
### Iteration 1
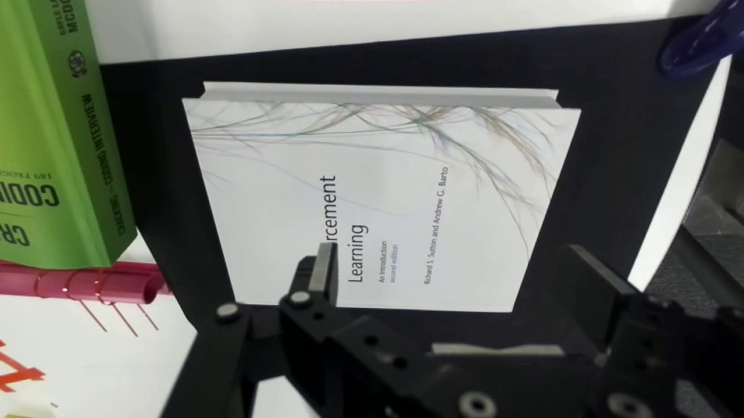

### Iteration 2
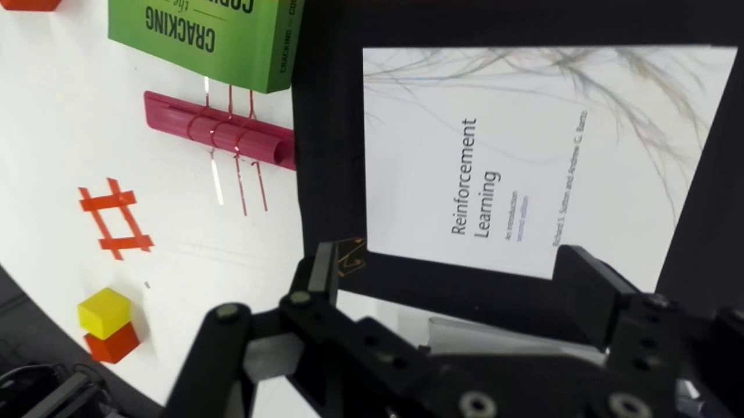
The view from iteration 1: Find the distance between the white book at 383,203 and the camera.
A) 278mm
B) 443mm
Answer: A) 278mm
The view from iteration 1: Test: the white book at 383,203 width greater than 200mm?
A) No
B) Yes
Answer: B) Yes
